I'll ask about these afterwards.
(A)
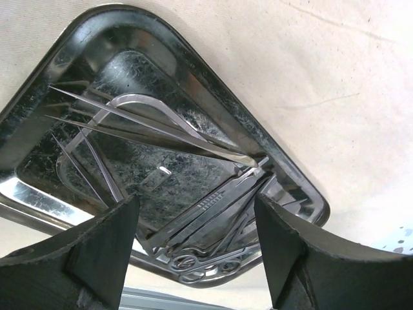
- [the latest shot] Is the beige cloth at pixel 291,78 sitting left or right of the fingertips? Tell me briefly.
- My answer: right.
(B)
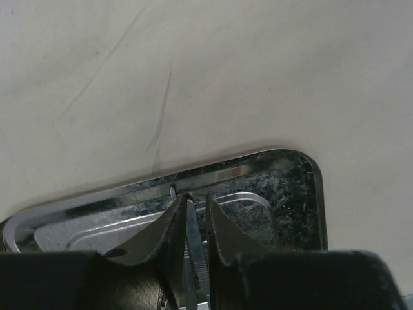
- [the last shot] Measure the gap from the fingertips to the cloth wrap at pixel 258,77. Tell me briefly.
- That's about 8.4 centimeters.
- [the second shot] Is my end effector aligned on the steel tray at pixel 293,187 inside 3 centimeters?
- No
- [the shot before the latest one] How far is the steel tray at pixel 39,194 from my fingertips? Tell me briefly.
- That's about 11.1 centimeters.
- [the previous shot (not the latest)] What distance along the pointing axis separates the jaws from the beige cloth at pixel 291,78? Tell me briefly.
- Roughly 5.5 centimeters ahead of the tips.
